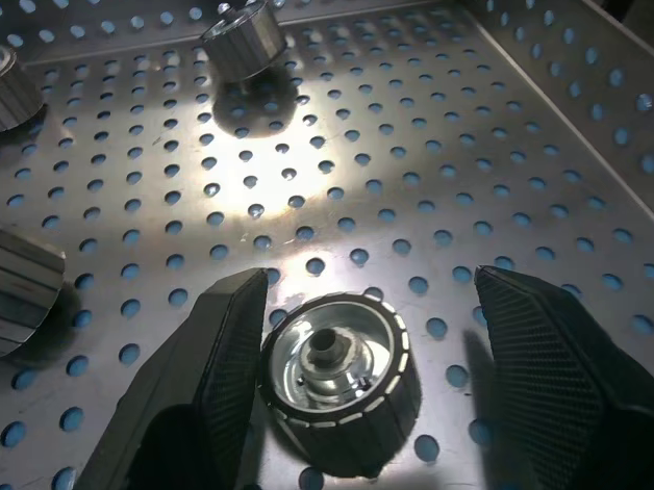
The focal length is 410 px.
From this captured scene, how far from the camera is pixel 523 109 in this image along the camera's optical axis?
0.589ft

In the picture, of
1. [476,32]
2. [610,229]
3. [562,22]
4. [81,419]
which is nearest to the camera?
[81,419]

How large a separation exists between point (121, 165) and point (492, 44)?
190mm

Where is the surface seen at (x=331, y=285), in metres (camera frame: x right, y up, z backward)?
(0.002, -0.013, -0.132)

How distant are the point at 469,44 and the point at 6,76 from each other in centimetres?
21.6

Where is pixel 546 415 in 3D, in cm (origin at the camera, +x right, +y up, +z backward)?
(4.0, -3.1, -7.3)

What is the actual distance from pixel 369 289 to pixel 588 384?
7.4cm

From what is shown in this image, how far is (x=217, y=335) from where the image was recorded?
0.072 metres

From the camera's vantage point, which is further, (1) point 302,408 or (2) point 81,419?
(2) point 81,419

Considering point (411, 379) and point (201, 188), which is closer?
point (411, 379)

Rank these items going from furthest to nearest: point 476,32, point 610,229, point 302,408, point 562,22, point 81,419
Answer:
1. point 476,32
2. point 562,22
3. point 610,229
4. point 81,419
5. point 302,408

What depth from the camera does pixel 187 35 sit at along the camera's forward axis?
22.1 centimetres

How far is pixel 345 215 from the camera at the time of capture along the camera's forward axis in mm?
148

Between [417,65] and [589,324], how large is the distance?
0.171 m

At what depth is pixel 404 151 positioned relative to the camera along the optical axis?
6.63 inches

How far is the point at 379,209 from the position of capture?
14.9 centimetres

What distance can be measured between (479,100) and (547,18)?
42mm

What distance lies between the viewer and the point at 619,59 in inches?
5.74

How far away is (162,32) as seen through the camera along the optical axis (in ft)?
0.711

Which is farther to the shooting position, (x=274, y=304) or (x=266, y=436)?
(x=274, y=304)

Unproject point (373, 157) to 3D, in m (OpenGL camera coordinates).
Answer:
(0.019, 0.035, -0.166)

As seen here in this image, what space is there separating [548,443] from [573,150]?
5.16 inches

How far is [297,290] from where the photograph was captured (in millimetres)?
132
